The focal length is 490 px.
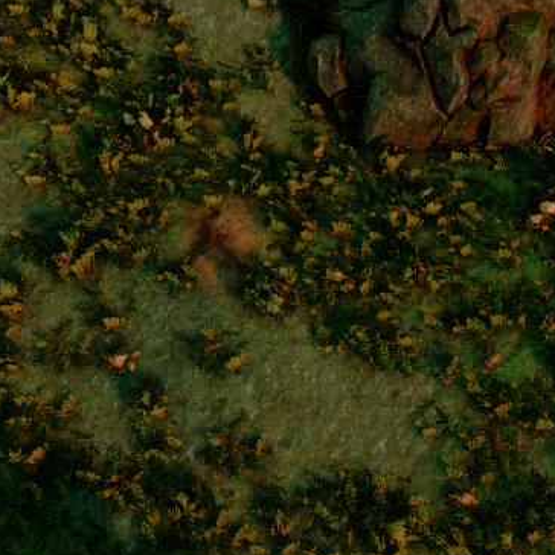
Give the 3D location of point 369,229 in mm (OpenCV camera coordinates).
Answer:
(1454, -725, 7654)

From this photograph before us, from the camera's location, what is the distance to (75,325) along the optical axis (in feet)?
21.9

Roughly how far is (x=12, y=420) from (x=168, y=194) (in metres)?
3.70

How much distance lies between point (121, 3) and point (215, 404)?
21.3 feet

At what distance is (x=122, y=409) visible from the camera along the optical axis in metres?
6.49

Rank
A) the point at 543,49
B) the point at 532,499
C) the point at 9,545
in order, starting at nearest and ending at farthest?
the point at 9,545
the point at 532,499
the point at 543,49

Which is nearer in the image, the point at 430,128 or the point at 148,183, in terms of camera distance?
the point at 148,183

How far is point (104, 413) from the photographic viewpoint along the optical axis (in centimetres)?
646

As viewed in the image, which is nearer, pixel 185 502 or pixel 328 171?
pixel 185 502

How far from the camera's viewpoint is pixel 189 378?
6595 mm

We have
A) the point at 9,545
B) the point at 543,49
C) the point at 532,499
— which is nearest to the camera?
the point at 9,545

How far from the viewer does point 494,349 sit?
714 centimetres

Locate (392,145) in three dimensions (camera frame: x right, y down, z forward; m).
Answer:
(1.93, -2.17, 8.24)

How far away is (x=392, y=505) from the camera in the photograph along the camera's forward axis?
657 centimetres

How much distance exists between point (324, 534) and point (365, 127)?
6.17 metres

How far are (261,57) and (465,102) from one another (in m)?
3.43

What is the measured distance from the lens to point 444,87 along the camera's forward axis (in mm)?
7489

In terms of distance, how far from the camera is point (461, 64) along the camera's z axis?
7288mm

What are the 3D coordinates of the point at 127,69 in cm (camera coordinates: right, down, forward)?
(-231, -319, 783)

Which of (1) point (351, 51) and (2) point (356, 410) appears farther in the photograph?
(1) point (351, 51)

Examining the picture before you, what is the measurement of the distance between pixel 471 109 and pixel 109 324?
6390 mm

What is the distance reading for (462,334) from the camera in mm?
7171

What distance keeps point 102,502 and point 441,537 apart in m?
4.55
